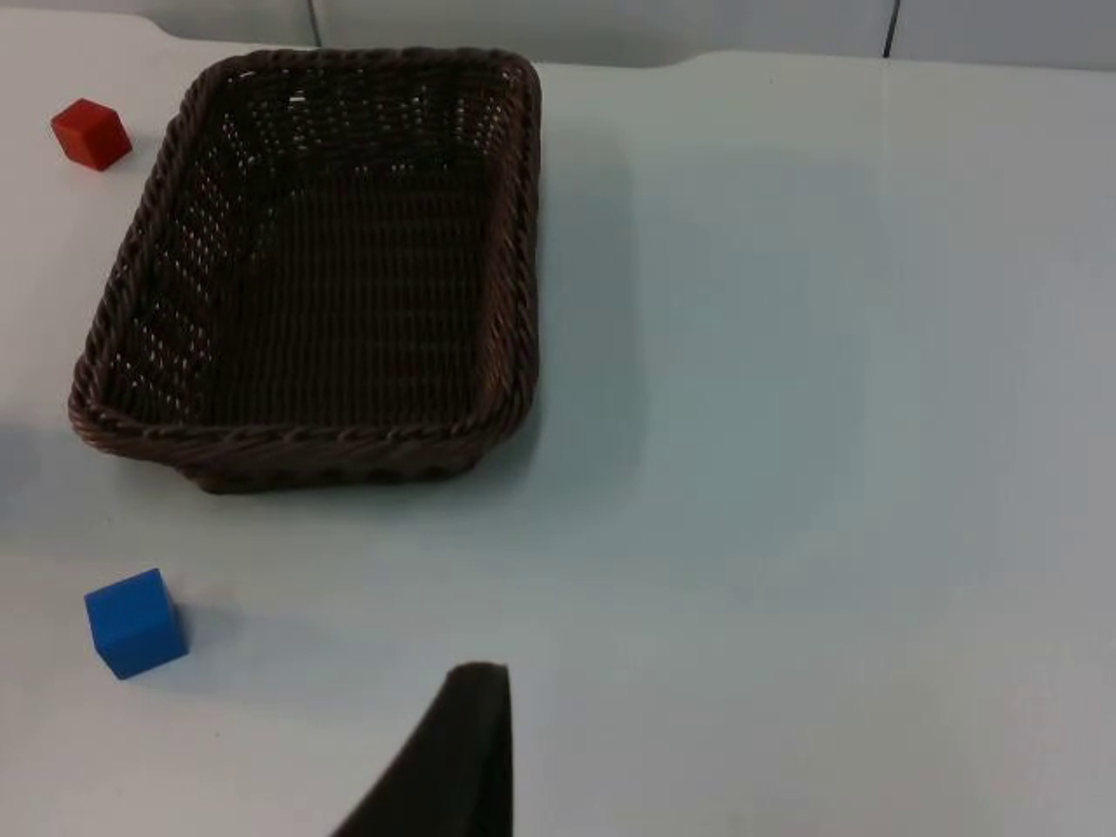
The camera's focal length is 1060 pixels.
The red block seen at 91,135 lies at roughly 638 mm from the camera.
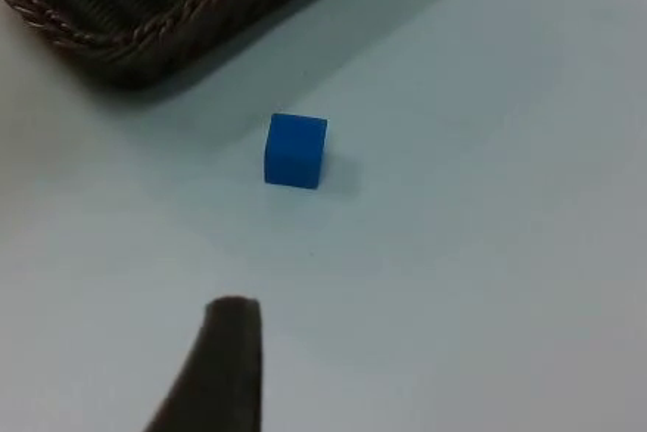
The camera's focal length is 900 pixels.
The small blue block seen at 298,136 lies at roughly 465 mm from the camera.
